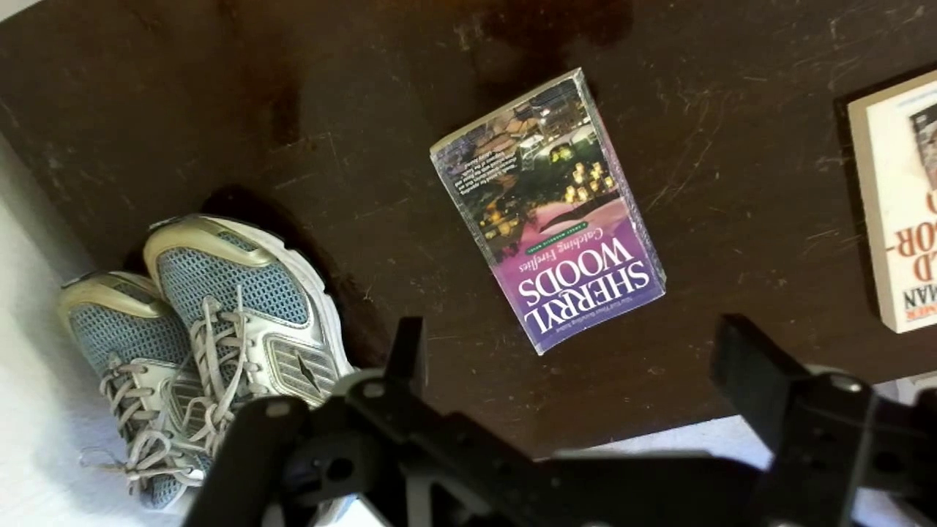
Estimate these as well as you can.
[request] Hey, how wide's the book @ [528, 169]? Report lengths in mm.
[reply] 108 mm
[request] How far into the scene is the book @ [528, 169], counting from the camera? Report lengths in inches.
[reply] 14.0 in
